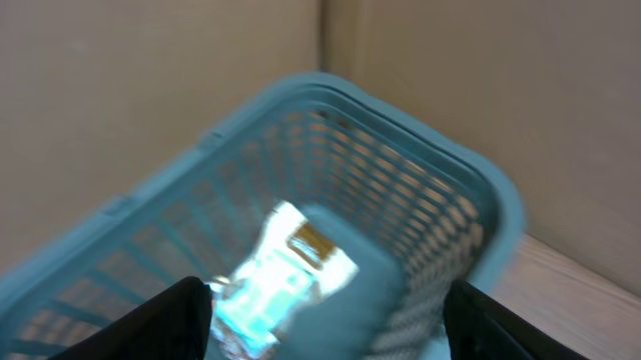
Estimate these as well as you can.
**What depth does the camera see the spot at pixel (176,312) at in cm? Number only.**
7.9

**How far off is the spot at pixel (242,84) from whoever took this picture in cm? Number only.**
53.8

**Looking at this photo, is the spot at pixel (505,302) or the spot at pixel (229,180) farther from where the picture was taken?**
spot at pixel (505,302)

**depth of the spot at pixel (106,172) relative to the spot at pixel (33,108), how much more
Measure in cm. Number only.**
10.4

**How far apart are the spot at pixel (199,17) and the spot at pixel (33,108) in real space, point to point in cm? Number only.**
21.0

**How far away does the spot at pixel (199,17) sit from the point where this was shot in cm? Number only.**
41.2

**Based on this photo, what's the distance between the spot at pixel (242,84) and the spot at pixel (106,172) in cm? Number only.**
24.1

